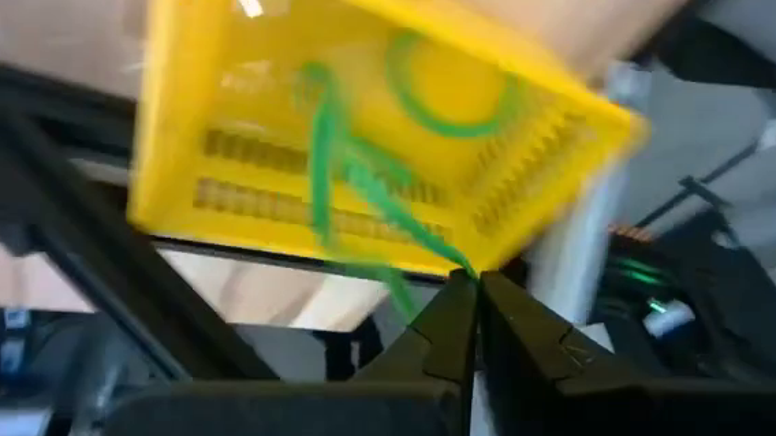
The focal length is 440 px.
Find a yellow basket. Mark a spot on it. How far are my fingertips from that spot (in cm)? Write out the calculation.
Where the fingertips would meet: at (478, 289), depth ~ 11.0 cm
Yellow basket: at (252, 21), depth ~ 15.9 cm
Forward = object depth - fingertip depth = 15.9 - 11.0 = 4.9 cm
Right of the fingertips ~ -7.7 cm
Down from the fingertips ~ -8.8 cm
Distance = sqrt(forward**2 + right**2 + down**2) = sqrt(4.9**2 + (-7.7)**2 + (-8.8)**2) = 12.7 cm
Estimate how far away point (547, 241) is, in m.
0.223
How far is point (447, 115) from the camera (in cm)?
21.0
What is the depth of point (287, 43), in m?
0.168
